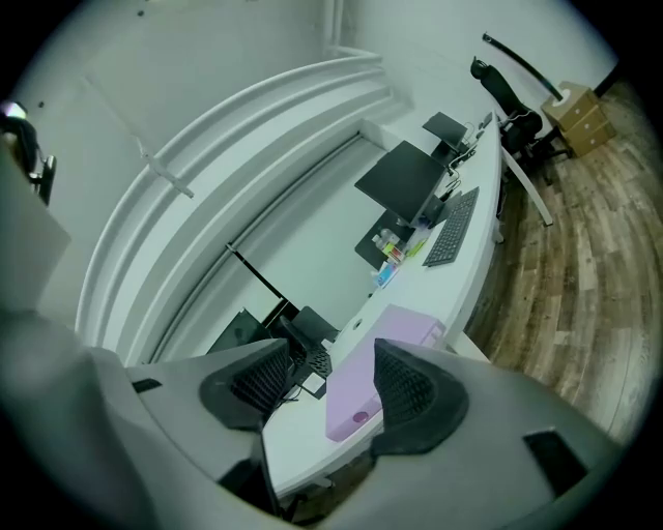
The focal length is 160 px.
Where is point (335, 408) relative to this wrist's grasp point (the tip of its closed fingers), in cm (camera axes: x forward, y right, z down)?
(17.4, 1.8, 27.9)

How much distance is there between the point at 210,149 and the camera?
68.0 centimetres

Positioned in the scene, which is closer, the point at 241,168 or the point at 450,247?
the point at 450,247

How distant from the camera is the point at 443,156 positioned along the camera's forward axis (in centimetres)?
114.8

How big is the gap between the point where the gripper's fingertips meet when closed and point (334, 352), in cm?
68.7

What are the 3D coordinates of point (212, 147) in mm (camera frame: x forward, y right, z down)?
(681, -707, -697)

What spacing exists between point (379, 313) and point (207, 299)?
49.39 inches

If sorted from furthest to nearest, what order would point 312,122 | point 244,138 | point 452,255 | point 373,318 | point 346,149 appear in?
point 346,149
point 312,122
point 244,138
point 373,318
point 452,255

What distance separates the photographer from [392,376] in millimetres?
62

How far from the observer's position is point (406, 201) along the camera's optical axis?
64.8cm

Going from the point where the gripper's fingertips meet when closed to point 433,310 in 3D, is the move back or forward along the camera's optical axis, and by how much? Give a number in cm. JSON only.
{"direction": "forward", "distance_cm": 22.8}

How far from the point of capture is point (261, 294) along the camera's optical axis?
3.546ft

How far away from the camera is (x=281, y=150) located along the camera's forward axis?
3.626 ft

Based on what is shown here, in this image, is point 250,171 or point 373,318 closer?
point 373,318

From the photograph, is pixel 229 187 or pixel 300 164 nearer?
pixel 229 187

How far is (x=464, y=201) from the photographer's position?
0.502 metres

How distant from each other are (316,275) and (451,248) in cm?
87.2

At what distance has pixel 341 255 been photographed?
116.7 centimetres

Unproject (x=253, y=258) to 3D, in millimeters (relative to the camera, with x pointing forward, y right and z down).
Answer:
(1130, -590, -35)

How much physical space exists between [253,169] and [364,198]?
0.933 meters

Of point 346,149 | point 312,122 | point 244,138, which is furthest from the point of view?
point 346,149

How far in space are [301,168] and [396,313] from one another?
4.315 ft

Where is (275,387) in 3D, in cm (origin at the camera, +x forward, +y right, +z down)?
(7.2, -3.1, 7.0)

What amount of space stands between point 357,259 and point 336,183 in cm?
69.8

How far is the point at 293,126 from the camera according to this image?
1.027 m

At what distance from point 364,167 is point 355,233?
709 mm

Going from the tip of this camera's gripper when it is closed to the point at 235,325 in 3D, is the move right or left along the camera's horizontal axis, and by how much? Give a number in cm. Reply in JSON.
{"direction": "left", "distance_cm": 43.0}
